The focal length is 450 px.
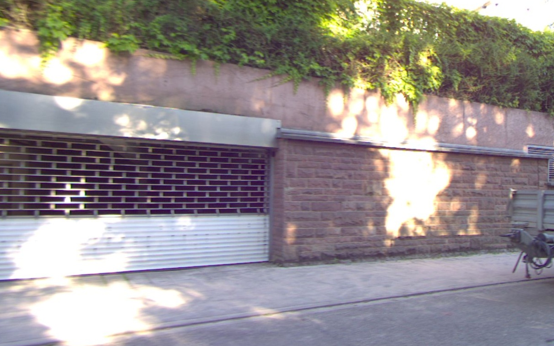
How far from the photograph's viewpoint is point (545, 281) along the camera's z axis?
702 cm

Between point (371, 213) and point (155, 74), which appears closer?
point (155, 74)

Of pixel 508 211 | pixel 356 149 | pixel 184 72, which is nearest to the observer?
pixel 508 211

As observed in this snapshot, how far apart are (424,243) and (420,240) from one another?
4.6 inches

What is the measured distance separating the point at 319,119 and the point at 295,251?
2.69m

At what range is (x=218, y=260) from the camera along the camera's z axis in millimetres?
8187

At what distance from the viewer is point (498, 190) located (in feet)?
35.0

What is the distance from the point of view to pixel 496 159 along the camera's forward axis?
419 inches

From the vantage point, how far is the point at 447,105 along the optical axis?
10.8 meters

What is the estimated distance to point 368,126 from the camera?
9802mm

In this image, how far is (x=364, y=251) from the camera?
8.94 m

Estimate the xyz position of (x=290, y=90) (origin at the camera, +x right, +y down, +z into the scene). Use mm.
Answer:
(296, -1579, 9048)

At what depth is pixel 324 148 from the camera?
861 centimetres

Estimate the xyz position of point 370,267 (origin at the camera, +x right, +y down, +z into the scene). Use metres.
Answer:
(1.70, 1.65, 8.05)

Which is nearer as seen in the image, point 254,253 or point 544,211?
point 544,211

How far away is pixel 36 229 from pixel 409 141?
24.8 feet

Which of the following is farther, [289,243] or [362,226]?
[362,226]

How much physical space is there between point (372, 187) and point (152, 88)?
14.9 feet

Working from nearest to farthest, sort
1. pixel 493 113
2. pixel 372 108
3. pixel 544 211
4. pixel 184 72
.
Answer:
pixel 544 211
pixel 184 72
pixel 372 108
pixel 493 113

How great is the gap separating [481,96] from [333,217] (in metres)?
5.69

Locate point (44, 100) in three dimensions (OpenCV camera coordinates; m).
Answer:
(-3.34, -1.01, 6.81)

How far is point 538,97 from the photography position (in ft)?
41.1

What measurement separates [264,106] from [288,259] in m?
2.85
